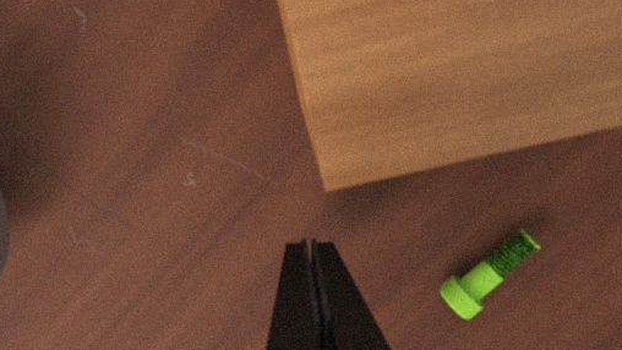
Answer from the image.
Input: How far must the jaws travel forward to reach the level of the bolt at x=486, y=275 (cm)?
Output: 0.8 centimetres along the approach axis.
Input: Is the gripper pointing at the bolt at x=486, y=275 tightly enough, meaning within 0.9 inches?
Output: nope
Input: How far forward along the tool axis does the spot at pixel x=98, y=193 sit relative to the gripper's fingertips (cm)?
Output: The spot at pixel x=98, y=193 is 1.5 centimetres ahead.
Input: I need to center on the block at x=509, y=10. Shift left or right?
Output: Hmm, right.
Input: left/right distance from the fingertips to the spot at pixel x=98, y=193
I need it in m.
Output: Just about 0.045 metres to the left.
